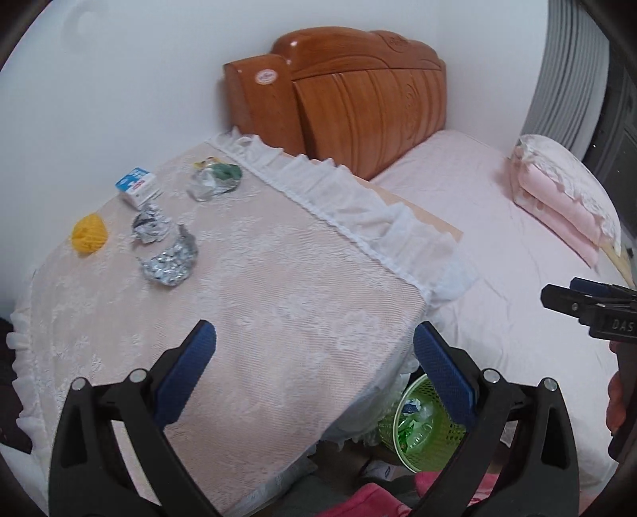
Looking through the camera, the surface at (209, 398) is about 0.188 m away.
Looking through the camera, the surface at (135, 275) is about 0.279 m away.
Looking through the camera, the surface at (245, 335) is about 0.229 m away.
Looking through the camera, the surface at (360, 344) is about 0.220 m away.
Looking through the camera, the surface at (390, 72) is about 0.703 m away.
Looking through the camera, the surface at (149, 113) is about 0.369 m away.
